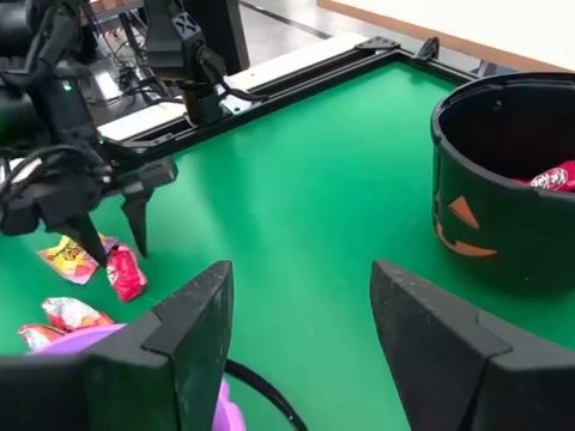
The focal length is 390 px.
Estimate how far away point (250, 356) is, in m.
0.34
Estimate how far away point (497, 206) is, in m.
0.27
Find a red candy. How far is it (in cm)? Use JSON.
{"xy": [128, 280], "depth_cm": 41.1}
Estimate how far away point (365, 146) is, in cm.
53.5
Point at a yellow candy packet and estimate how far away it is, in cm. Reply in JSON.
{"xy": [67, 258], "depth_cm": 46.2}
